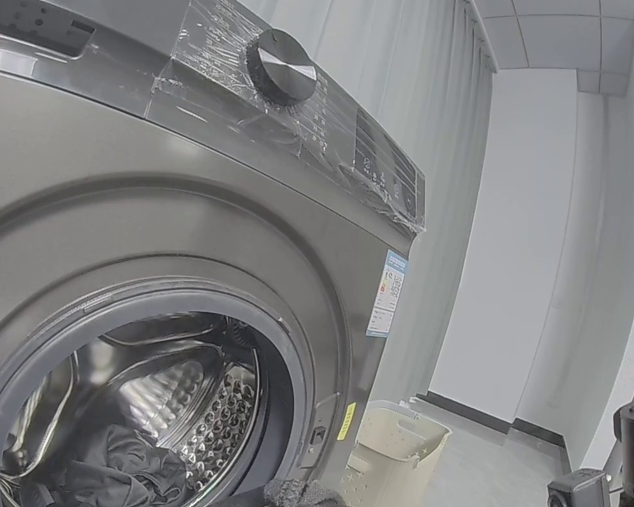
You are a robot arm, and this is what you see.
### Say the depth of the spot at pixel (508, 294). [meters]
approx. 2.26 metres

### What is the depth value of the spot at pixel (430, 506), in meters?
approx. 0.94 metres

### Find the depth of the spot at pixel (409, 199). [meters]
approx. 0.43 metres

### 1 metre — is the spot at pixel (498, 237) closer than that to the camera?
no

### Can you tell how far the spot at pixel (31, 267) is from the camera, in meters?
approx. 0.15 metres

